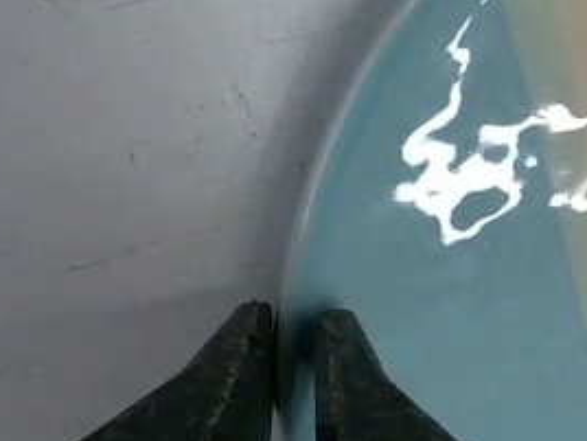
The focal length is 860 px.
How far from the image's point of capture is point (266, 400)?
0.456ft

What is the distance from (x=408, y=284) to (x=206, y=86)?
0.161 feet

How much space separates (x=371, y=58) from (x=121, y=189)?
0.047 m

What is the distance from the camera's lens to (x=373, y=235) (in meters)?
0.148

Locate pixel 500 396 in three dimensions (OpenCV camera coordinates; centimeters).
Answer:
(4.0, 3.4, 16.5)

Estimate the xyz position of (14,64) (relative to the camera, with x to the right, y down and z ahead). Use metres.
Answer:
(-0.043, -0.024, 0.136)

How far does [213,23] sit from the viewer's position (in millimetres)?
140

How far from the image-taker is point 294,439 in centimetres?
16.0

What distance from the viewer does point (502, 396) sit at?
0.540ft

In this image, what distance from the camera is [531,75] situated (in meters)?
0.144

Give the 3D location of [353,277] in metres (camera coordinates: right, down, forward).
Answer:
(0.011, 0.010, 0.150)

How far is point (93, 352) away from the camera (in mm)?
154

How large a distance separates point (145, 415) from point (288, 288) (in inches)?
2.18

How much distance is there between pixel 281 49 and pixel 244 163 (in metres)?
0.020

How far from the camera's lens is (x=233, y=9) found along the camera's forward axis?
13.9cm

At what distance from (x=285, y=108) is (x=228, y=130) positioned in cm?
1.0

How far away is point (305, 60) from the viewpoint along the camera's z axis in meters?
0.144
